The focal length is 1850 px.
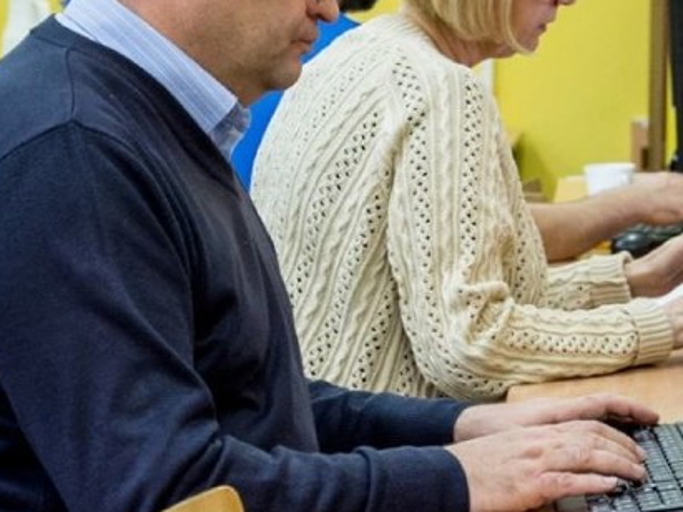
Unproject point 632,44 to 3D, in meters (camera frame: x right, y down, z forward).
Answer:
(0.83, -0.61, 5.28)

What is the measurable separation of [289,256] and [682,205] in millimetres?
874

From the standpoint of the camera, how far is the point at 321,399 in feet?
6.25

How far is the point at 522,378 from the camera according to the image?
2.04 metres

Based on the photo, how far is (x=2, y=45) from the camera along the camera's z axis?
214 inches

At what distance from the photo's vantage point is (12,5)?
5225mm

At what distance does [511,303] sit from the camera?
2019 millimetres

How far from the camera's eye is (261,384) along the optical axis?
1.61 metres

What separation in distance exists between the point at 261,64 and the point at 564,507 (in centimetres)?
47

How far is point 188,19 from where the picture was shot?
62.6 inches

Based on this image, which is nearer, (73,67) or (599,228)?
(73,67)

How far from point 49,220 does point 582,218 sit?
153 cm

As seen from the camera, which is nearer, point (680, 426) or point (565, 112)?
point (680, 426)

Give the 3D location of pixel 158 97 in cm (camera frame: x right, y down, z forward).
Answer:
(-15, -13, 156)

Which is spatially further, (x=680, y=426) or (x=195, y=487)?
(x=680, y=426)

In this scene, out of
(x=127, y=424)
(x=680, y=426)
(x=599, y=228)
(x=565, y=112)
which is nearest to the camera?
(x=127, y=424)

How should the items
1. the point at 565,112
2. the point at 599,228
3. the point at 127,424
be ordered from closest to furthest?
the point at 127,424
the point at 599,228
the point at 565,112

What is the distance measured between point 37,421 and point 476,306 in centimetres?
71

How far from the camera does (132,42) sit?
156cm

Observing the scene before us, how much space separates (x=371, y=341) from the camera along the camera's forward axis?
81.0 inches

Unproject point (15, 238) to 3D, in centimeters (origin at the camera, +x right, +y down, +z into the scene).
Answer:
(-24, -1, 137)

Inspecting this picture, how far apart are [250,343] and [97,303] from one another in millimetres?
227

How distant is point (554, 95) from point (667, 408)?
11.2ft
